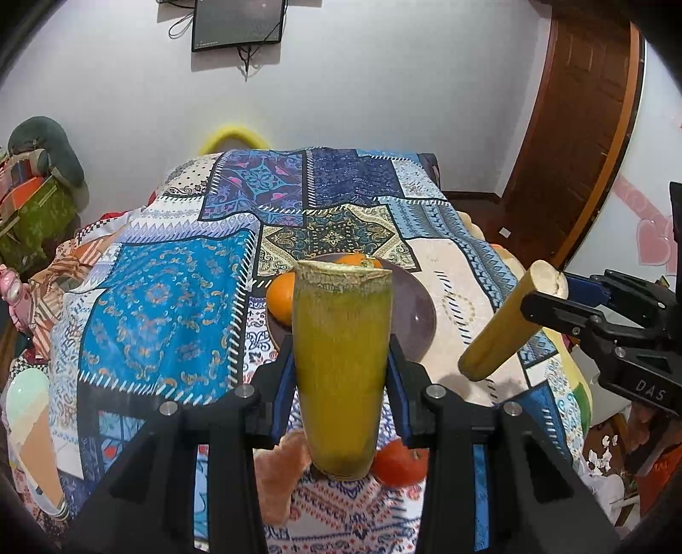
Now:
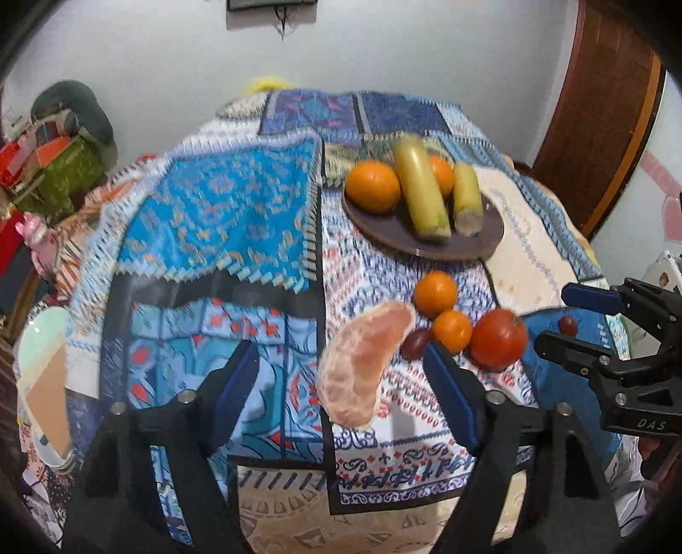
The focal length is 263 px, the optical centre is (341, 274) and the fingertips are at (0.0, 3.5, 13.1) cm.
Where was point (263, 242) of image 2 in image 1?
[195, 361]
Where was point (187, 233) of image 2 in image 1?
[131, 349]
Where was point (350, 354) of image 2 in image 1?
[261, 477]
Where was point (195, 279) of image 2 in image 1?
[141, 394]
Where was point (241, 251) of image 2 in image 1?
[174, 377]
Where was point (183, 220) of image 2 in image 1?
[126, 335]
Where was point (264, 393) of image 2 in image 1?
[203, 495]
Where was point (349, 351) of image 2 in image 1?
[260, 474]
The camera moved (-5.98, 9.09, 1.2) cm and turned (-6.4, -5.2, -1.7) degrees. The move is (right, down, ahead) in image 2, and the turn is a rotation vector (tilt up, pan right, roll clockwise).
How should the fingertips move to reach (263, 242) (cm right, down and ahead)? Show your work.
Match in image 1: (195, 361)
Lens distortion: too large to triangulate
Depth: about 24.6 cm
Right of the camera: about -7.6 cm
Down from the camera: about -3.1 cm
Offset = (right, down, depth) - fingertips = (-7.6, -3.1, 24.6) - (0.0, 3.5, 13.1) = (-7.6, -6.6, 11.5) cm
Between the fingers? no
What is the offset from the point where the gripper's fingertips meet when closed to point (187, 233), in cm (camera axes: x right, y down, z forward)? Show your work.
Match in image 1: (131, 349)
Lens distortion: too large to triangulate
Depth: about 22.3 cm
Right of the camera: about -15.1 cm
Down from the camera: about -4.0 cm
Offset = (right, down, depth) - fingertips = (-15.1, -4.0, 22.3) - (0.0, 3.5, 13.1) = (-15.1, -7.5, 9.2) cm
Between the fingers? no
